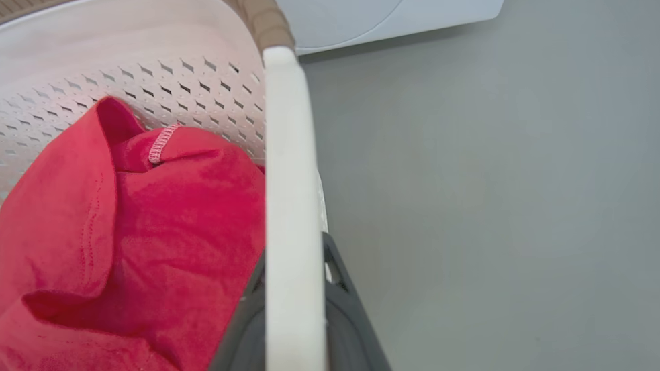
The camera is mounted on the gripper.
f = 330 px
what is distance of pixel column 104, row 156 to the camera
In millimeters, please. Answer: 154 millimeters
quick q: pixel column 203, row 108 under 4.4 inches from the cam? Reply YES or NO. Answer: NO
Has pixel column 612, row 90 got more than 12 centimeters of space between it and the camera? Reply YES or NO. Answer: YES
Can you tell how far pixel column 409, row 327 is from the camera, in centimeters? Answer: 19.9 centimeters
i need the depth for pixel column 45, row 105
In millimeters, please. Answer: 156 millimeters
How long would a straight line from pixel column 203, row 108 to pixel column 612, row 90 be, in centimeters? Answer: 23.5 centimeters
